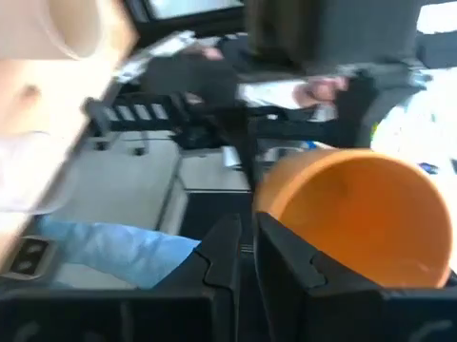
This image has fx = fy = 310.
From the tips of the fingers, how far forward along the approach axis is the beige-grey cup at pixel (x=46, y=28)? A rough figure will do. 0.18 m
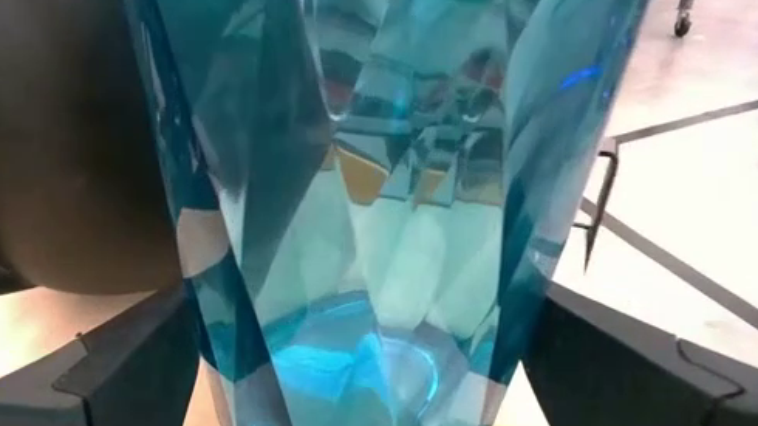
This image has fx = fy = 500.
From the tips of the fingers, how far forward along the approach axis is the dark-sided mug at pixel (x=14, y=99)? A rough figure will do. 0.02 m
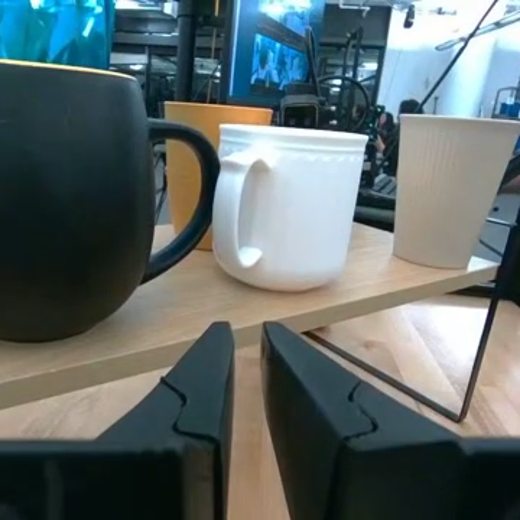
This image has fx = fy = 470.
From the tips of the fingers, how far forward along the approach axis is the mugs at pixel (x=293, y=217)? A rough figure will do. 0.14 m
